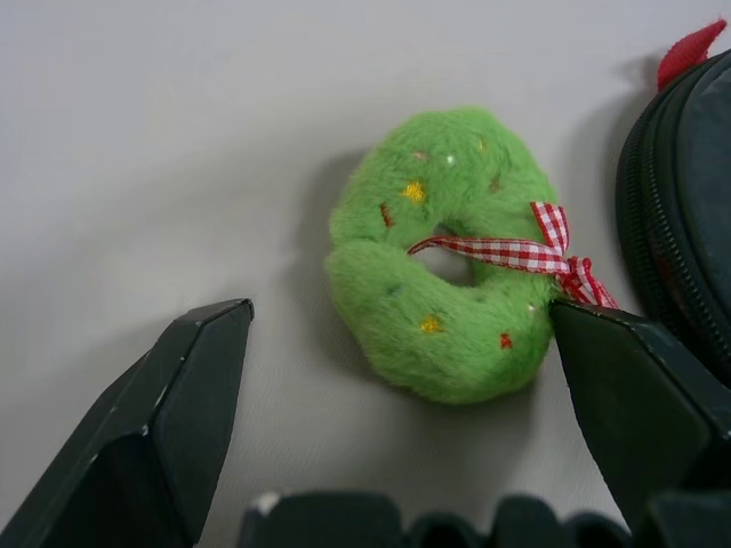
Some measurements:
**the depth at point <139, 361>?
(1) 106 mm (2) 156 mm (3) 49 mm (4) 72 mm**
4

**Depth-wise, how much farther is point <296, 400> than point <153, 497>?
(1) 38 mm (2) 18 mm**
1

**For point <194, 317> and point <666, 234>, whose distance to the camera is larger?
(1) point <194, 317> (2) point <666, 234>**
2

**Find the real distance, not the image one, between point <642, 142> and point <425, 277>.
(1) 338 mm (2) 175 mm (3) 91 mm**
3

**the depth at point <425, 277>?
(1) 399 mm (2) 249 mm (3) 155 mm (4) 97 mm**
4

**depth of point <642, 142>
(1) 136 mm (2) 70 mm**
1

